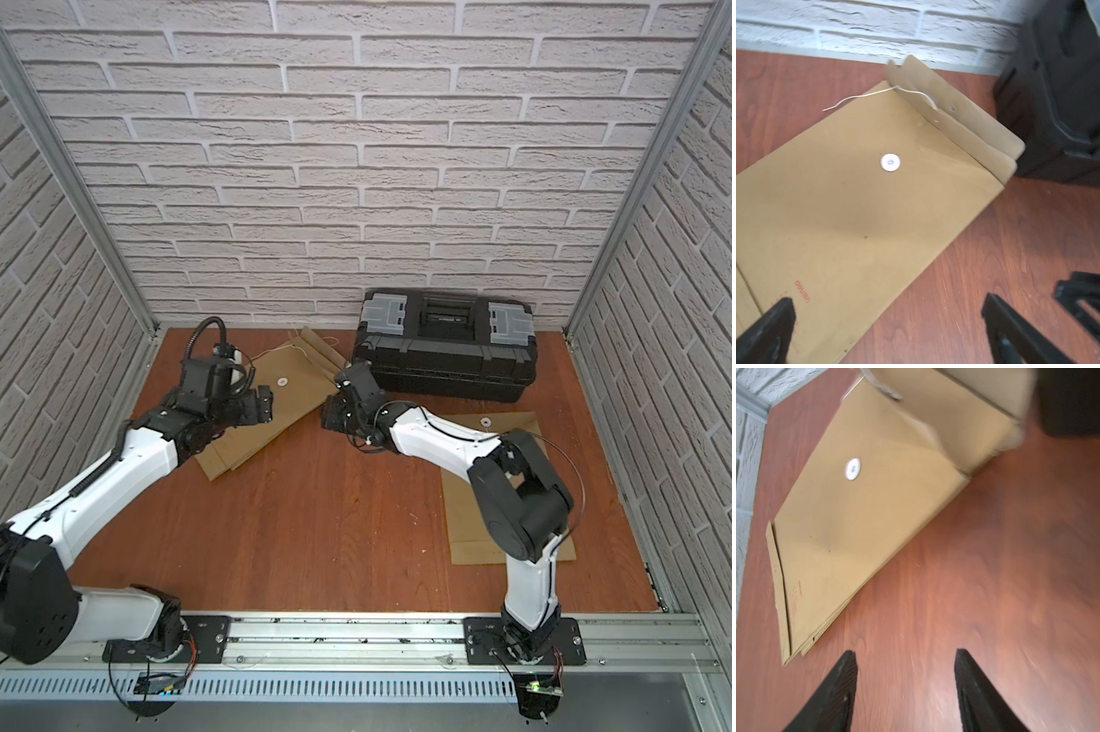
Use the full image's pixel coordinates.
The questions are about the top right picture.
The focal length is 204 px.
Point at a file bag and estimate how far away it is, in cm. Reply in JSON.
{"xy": [840, 220], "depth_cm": 25.9}
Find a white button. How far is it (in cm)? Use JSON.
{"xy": [890, 163], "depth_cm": 28.8}
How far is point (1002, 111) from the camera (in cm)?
34.6
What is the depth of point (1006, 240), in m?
0.29
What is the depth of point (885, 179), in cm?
27.9
